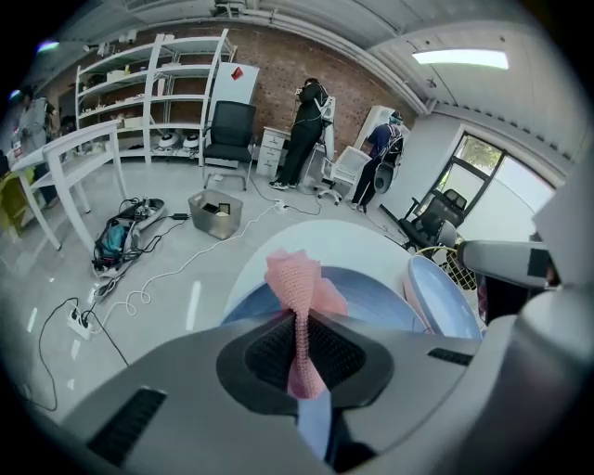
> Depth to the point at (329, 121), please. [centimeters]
136.1 cm
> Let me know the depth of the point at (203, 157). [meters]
1.057 m
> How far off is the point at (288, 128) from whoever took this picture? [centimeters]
209.9 cm
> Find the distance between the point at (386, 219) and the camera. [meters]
2.623 m
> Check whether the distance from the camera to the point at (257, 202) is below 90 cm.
no
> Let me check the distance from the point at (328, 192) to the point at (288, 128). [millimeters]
1379 mm
